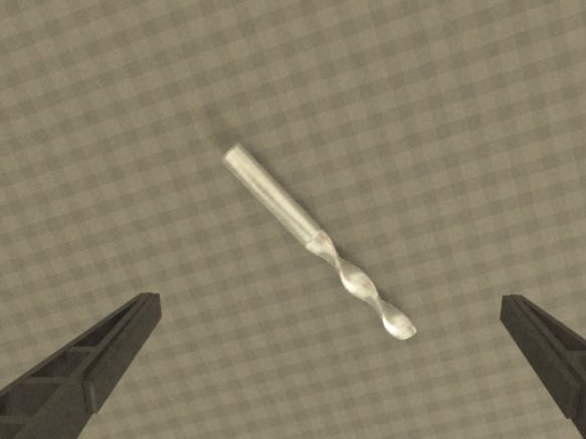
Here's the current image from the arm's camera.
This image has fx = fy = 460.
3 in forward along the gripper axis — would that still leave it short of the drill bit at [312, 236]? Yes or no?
No
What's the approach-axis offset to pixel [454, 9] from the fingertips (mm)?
~64 mm
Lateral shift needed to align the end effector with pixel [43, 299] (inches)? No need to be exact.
5 in to the left
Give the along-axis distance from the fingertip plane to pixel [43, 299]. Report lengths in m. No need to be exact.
~0.07 m
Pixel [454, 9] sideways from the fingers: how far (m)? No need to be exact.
0.04 m to the right
